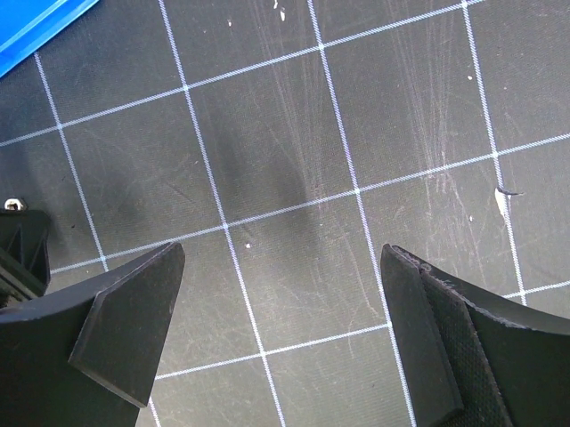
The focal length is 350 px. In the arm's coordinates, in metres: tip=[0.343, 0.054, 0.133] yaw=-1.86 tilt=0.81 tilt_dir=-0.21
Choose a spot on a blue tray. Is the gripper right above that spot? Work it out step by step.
Blue tray: at (30, 22)
Spot straight below the gripper: (294, 225)
Error right in the picture ≈ -0.181 m
Error up in the picture ≈ 0.140 m
Picture right, in the arm's axes = (cos(yaw), sin(yaw)) = (cos(-1.86), sin(-1.86)) = (-0.285, -0.958)
Picture up, in the arm's axes = (-sin(yaw), cos(yaw)) = (0.958, -0.285)
Move = error right × picture right + error up × picture up = -0.181 × (-0.285, -0.958) + 0.140 × (0.958, -0.285) = (0.186, 0.133) m
New position = tip + move = (0.343, 0.054) + (0.186, 0.133) = (0.529, 0.187) m
Length of the move = √(0.186² + 0.133²) = 0.229 m
Lined up (within 0.02 m)? 0.229 ≥ 0.02, so no
